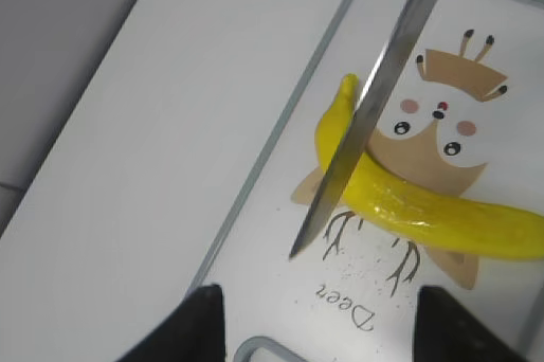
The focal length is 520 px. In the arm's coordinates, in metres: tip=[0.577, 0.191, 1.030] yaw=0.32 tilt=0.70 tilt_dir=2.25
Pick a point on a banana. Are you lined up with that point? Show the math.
Banana: at (459, 224)
Going straight down, the gripper lands at: (418, 339)
Gap right in the image ~ 0.032 m
Gap up in the image ~ 0.066 m
Image right, in the arm's axes = (cos(yaw), sin(yaw)) = (cos(0.32), sin(0.32)) = (0.949, 0.315)
Image up, in the arm's axes = (-sin(yaw), cos(yaw)) = (-0.315, 0.949)
Move = gap right * image right + gap up * image up = 0.032 * (0.949, 0.315) + 0.066 * (-0.315, 0.949) = (0.010, 0.073) m
Goal = tip + move = (0.577, 0.191) + (0.010, 0.073) = (0.587, 0.264) m
Length of the move = sqrt(0.010**2 + 0.073**2) = 0.074 m
Lined up (within 0.02 m)? 0.074 >= 0.02, so no
